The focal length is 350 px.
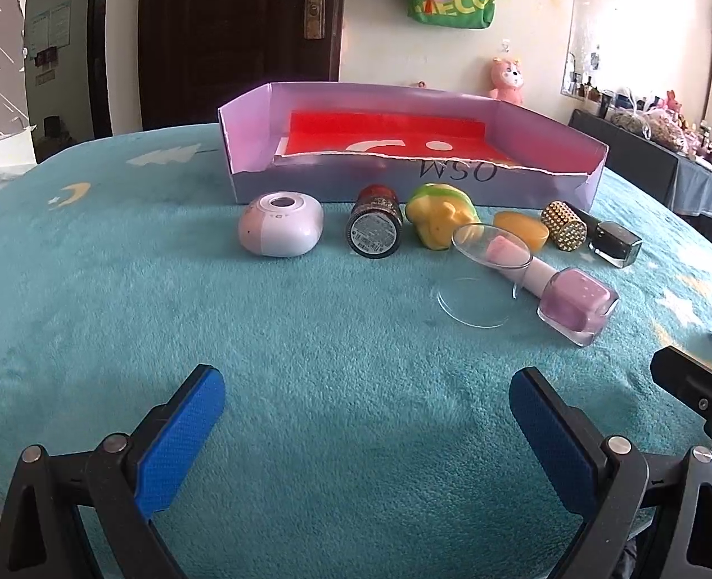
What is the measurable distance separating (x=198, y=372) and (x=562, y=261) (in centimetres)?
20.7

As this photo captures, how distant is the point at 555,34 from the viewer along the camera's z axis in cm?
99.8

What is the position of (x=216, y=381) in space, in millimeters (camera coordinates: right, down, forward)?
(-45, 30, 104)

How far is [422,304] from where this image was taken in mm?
155

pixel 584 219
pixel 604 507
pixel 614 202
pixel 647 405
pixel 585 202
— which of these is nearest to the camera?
pixel 604 507

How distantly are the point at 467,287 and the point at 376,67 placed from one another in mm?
1259

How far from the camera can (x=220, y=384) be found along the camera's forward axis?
0.11 meters

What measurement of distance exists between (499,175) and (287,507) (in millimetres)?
232

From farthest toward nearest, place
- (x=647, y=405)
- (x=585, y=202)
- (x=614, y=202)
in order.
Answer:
1. (x=614, y=202)
2. (x=585, y=202)
3. (x=647, y=405)

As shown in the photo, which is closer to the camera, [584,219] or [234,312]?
[234,312]

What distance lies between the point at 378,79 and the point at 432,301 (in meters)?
1.27

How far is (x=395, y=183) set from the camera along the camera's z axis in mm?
222

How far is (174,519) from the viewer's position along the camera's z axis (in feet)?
0.24

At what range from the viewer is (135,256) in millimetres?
173

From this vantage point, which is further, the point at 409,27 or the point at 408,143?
the point at 409,27

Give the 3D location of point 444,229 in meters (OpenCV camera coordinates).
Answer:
(0.046, -0.031, 0.174)

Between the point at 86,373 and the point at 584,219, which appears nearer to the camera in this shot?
the point at 86,373

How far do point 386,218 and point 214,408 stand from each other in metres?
0.12

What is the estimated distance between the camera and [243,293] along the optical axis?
0.15 meters

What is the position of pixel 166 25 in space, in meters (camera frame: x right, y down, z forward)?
(-0.680, -0.913, 0.816)

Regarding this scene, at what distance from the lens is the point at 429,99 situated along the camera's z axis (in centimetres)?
37.7

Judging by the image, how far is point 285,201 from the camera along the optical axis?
0.606 ft

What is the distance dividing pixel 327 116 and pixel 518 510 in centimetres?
40.2
